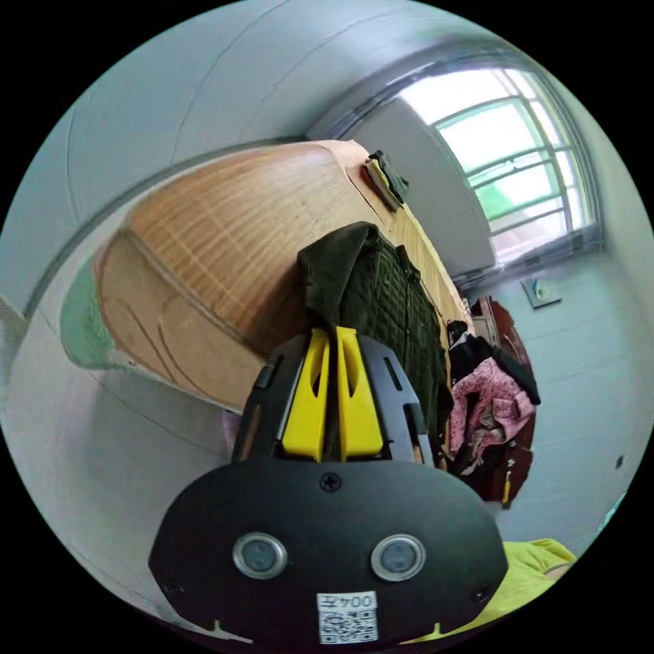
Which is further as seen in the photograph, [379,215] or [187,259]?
[379,215]

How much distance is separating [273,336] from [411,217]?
159.6 cm

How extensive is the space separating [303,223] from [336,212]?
0.599 ft

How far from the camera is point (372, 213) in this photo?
71.3 centimetres

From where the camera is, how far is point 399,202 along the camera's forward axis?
2.955ft

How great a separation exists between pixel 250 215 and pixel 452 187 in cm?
243.6

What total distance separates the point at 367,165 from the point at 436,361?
40.55 inches

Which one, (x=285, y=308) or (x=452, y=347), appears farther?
(x=452, y=347)

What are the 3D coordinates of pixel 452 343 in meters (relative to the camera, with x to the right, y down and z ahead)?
(0.781, 0.068, 1.070)

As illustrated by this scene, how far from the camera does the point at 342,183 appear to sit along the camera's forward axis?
0.585m

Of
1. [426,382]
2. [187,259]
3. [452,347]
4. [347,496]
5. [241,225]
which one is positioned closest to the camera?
[347,496]

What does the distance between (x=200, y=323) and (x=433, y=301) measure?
1094 millimetres

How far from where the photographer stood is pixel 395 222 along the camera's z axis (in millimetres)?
917

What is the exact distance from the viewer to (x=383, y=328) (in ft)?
1.635

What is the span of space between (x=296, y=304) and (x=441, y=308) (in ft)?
3.619

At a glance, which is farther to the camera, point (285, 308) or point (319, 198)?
point (319, 198)

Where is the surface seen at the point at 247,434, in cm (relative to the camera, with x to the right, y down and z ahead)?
(-3.1, 3.9, 6.3)

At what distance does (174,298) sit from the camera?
20.1 cm

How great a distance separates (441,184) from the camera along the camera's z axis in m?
1.537

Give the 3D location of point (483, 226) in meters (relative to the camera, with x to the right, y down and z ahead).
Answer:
(1.950, -1.338, 1.721)

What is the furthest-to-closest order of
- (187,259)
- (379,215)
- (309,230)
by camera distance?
(379,215)
(309,230)
(187,259)

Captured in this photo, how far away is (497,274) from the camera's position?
2.073 meters

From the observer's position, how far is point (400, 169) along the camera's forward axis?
1565mm
